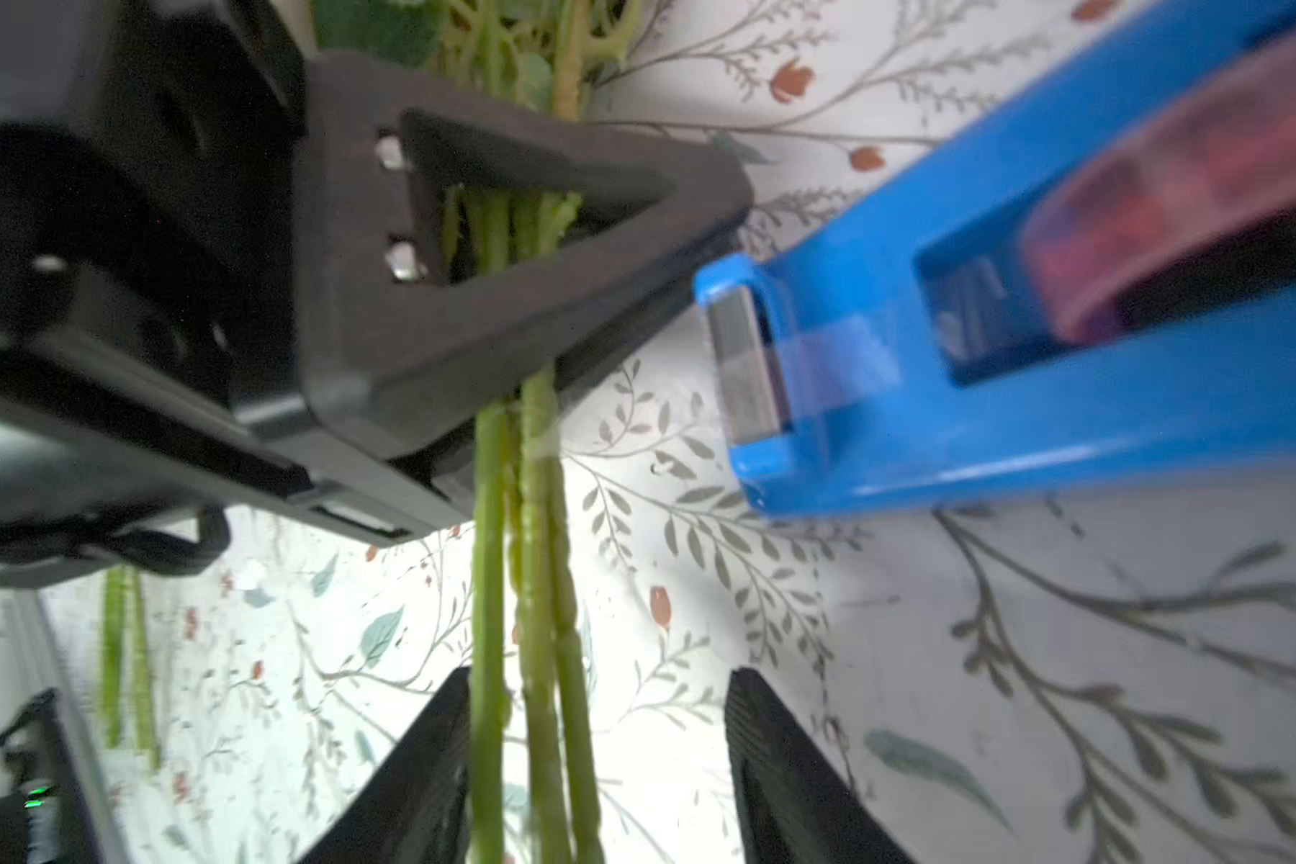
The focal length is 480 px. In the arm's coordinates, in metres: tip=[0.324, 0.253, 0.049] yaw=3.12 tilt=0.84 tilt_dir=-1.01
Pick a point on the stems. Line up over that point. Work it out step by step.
Stems: pixel (538, 570)
Spot straight below the gripper: (606, 698)
Error right in the picture ≈ -0.002 m
Error up in the picture ≈ 0.024 m
Picture right, in the arm's axes = (cos(yaw), sin(yaw)) = (cos(3.12), sin(3.12)) = (-1.000, 0.022)
Picture up, in the arm's axes = (-sin(yaw), cos(yaw)) = (-0.022, -1.000)
Move = error right × picture right + error up × picture up = -0.002 × (-1.000, 0.022) + 0.024 × (-0.022, -1.000) = (0.001, -0.024) m
Goal = tip + move = (0.324, 0.253) + (0.001, -0.024) = (0.325, 0.229) m
Length of the move = √(0.001² + (-0.024)²) = 0.024 m
Lined up before the move (within 0.02 m)? 0.024 ≥ 0.02, so no
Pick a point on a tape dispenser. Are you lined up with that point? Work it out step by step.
Tape dispenser: pixel (966, 435)
Spot straight below the gripper: (606, 698)
Error right in the picture ≈ 0.063 m
Error up in the picture ≈ 0.043 m
Picture right, in the arm's axes = (cos(yaw), sin(yaw)) = (cos(3.12), sin(3.12)) = (-1.000, 0.022)
Picture up, in the arm's axes = (-sin(yaw), cos(yaw)) = (-0.022, -1.000)
Move = error right × picture right + error up × picture up = 0.063 × (-1.000, 0.022) + 0.043 × (-0.022, -1.000) = (-0.064, -0.042) m
Goal = tip + move = (0.324, 0.253) + (-0.064, -0.042) = (0.260, 0.211) m
Length of the move = √((-0.064)² + (-0.042)²) = 0.077 m
Lined up (within 0.02 m)? 0.077 ≥ 0.02, so no
